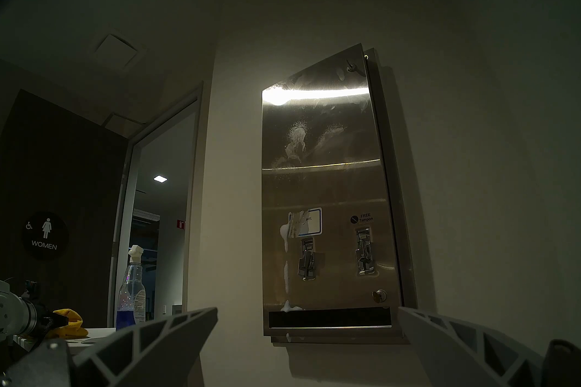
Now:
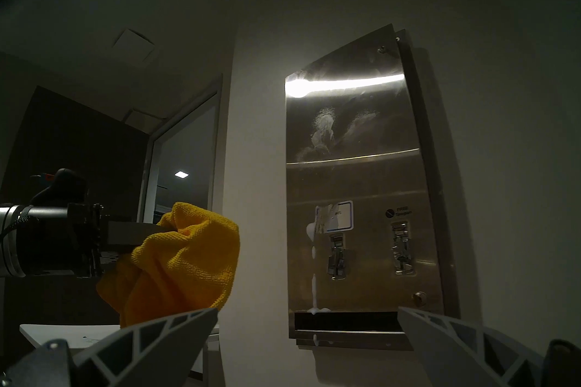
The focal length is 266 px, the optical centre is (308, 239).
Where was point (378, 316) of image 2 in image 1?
[344, 313]
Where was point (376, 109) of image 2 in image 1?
[344, 124]
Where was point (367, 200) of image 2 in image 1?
[334, 207]
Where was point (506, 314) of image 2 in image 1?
[460, 309]
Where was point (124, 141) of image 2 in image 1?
[104, 145]
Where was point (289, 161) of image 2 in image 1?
[264, 167]
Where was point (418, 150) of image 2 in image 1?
[381, 162]
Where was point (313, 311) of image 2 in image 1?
[285, 310]
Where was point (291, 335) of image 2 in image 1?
[266, 333]
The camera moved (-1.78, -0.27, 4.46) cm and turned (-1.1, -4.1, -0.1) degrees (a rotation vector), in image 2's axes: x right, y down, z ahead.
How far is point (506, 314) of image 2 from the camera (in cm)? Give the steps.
In image 1: (460, 309)
Lens distortion: too large to triangulate
Estimated depth: about 39.1 cm
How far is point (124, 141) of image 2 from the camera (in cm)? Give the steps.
In image 1: (104, 145)
Lens distortion: too large to triangulate
Estimated depth: about 181.0 cm
